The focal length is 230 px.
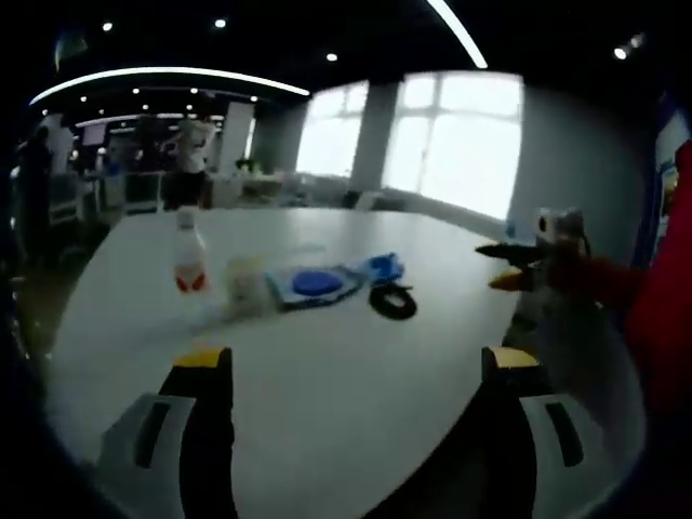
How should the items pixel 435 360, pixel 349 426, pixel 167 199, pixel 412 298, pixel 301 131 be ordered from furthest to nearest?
1. pixel 301 131
2. pixel 167 199
3. pixel 412 298
4. pixel 435 360
5. pixel 349 426

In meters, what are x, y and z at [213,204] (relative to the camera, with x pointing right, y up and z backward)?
(-1.906, 0.657, -2.620)

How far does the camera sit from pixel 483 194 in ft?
7.065

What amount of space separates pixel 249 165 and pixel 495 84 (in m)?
3.533

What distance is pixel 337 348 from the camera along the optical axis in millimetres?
315

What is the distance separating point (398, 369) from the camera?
0.958 ft

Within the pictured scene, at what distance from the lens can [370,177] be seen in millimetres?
3230

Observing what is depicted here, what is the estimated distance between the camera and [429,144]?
8.311 feet

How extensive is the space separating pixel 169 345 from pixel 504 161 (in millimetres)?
2726

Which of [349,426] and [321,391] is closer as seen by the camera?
[349,426]

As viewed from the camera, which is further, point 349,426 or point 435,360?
point 435,360

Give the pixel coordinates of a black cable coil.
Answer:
[393,302]

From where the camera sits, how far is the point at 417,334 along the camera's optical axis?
1.244 feet

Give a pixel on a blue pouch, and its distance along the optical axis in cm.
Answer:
[384,266], 60.2 cm

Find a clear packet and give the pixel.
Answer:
(314, 284)

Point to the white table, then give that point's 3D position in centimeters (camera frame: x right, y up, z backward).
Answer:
(335, 411), at (-2.2, -17.6, -21.2)

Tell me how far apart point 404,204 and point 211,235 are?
259.3 cm

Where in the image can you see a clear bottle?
(190, 254)

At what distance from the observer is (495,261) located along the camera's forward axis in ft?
3.370

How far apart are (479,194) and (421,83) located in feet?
5.748

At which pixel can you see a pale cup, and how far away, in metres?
[247, 284], 0.321 metres

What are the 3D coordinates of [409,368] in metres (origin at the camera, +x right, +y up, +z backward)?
(0.078, -0.165, -0.295)

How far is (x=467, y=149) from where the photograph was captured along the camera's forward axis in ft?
7.213
